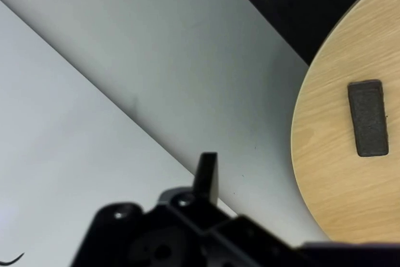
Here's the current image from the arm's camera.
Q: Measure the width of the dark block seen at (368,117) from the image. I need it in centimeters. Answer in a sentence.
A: The real width of the dark block seen at (368,117) is roughly 5.1 cm.
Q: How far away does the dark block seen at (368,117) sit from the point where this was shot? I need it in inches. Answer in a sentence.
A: In camera coordinates, the dark block seen at (368,117) has a depth of 21.7 in.
